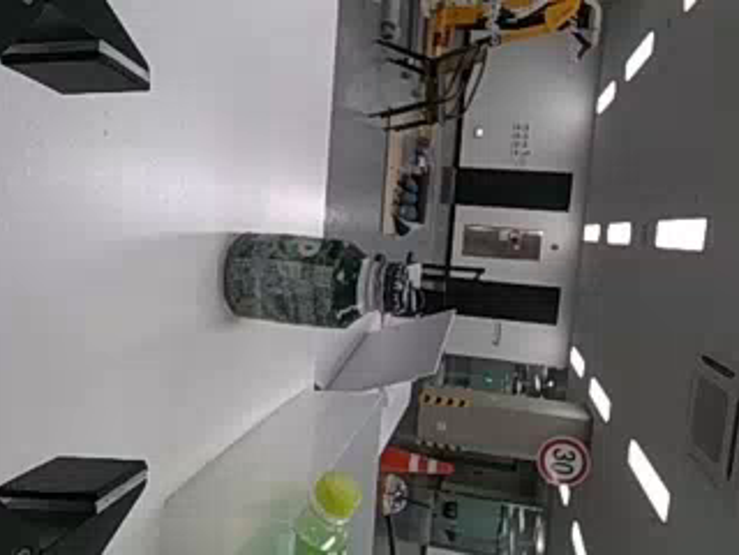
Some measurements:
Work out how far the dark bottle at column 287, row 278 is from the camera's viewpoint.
35.3 centimetres
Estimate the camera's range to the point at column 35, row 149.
21.8 centimetres
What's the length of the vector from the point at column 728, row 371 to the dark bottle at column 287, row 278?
412.6 centimetres
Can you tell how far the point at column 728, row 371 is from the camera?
345.4 centimetres
